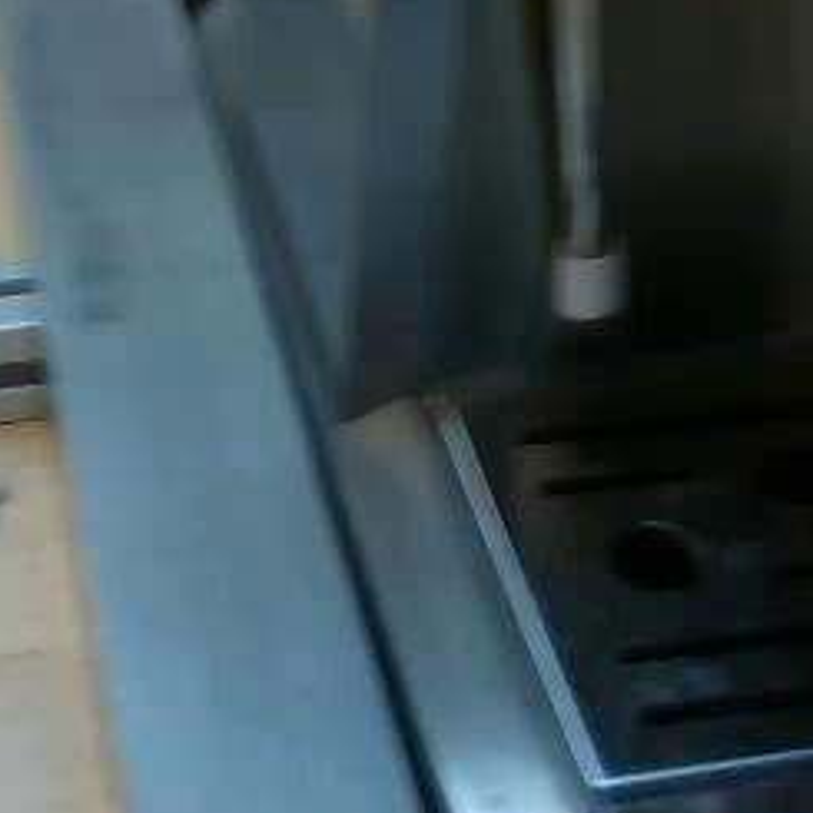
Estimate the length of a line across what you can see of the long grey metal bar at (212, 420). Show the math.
True size ≈ 5.3 cm
Endpoints: (61, 445), (304, 406)
Apparent size = √((304 − 61)² + (445 − 406)²) = 246 px
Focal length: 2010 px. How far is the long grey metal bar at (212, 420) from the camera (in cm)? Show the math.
Depth = focal length × true size / apparent size = 2010 × 5.3 / 246 = 43.3 cm
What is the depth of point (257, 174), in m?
0.487
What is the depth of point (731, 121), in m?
0.388
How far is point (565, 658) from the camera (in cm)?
37.7
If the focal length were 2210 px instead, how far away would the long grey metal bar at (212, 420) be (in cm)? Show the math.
Depth = focal length × true size / apparent size = 2210 × 5.3 / 246 = 47.6 cm
